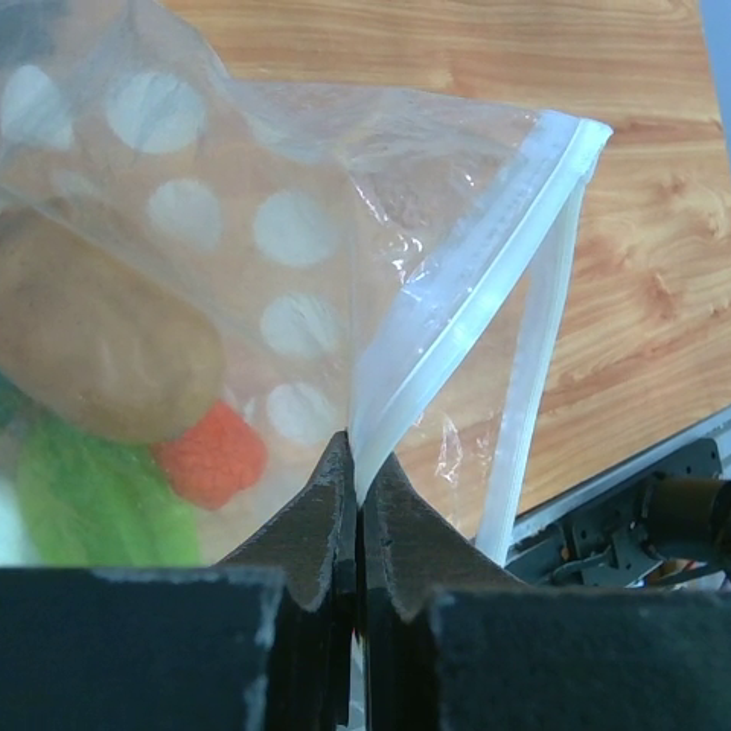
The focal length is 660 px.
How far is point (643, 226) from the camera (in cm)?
54.3
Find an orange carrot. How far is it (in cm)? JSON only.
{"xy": [213, 460], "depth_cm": 25.1}
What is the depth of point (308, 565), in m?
0.078
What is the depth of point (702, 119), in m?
0.606
